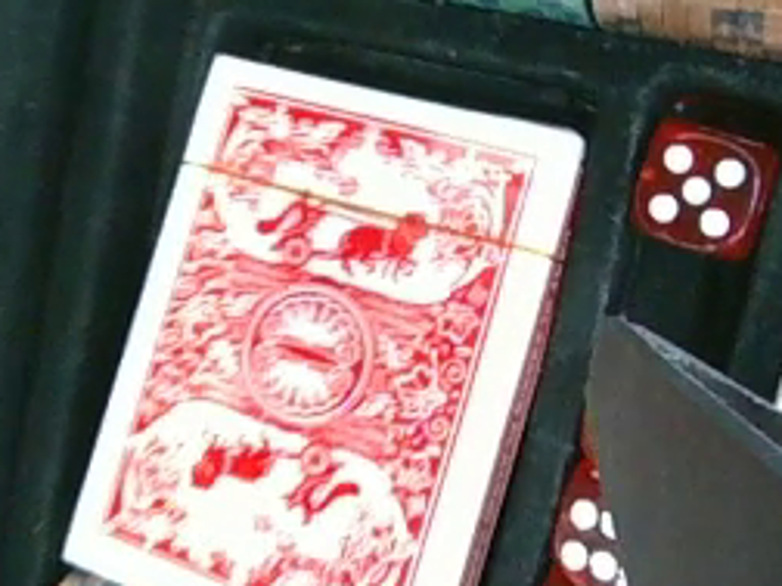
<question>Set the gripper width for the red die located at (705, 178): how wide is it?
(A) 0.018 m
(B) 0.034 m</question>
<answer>(A) 0.018 m</answer>
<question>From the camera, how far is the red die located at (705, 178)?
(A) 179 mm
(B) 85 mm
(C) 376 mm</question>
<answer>(A) 179 mm</answer>
